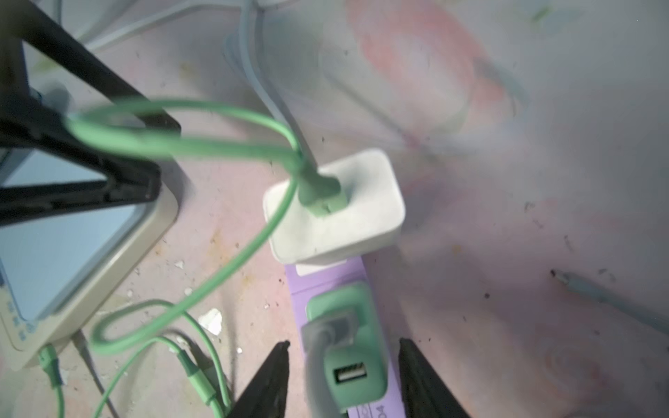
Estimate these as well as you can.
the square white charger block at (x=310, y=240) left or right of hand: left
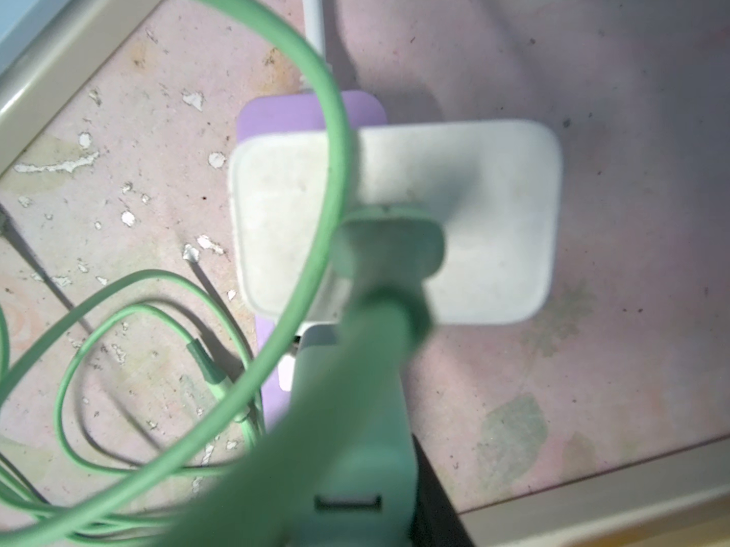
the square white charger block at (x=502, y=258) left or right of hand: right
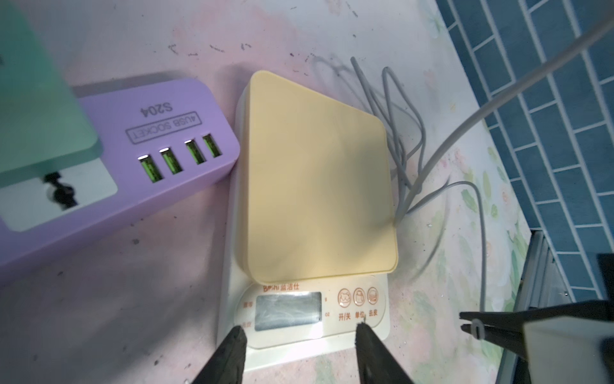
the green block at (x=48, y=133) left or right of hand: left
